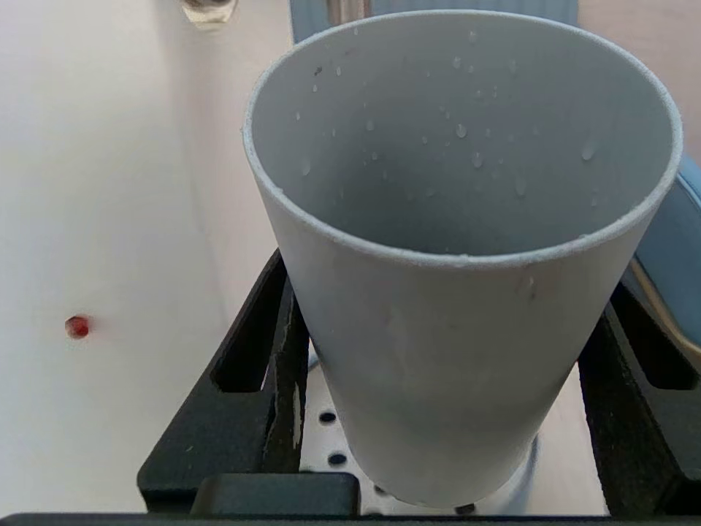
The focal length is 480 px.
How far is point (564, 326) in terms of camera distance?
0.07m

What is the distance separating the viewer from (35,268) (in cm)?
15.0

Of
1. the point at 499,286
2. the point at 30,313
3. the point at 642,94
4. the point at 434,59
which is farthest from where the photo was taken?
the point at 30,313

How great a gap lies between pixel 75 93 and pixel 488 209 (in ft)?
0.39

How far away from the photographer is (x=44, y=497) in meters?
0.19

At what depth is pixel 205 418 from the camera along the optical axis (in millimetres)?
79

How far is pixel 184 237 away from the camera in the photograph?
0.543 ft

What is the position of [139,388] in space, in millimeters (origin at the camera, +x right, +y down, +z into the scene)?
(-76, 45, 177)

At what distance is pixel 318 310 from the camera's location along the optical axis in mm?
86

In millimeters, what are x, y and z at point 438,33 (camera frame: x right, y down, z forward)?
(21, -54, 110)

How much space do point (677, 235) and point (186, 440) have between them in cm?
69.0

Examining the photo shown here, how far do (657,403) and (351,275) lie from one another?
5.5 centimetres

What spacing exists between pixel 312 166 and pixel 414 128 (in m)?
0.03

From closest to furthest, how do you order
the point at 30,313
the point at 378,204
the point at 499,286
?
the point at 499,286 → the point at 378,204 → the point at 30,313

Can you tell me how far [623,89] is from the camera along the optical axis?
0.293 ft

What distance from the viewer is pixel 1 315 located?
0.15m

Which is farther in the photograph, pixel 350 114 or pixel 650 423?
pixel 350 114

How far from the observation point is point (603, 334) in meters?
0.09

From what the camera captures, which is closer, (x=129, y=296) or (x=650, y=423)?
(x=650, y=423)

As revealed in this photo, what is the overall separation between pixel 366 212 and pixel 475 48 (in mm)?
50

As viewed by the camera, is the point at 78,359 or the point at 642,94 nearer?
the point at 642,94

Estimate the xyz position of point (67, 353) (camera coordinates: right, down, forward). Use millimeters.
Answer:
(-93, 30, 164)

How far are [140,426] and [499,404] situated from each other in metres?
0.15
